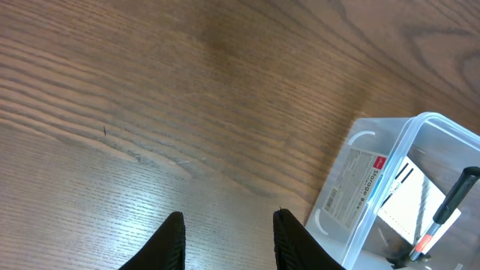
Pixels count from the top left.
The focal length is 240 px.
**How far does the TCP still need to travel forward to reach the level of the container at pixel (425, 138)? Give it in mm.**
around 231 mm

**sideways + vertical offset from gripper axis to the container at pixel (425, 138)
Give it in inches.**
right: 10.1 in / down: 3.1 in

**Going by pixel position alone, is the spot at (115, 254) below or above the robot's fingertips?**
below

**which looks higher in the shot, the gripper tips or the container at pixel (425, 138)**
the container at pixel (425, 138)

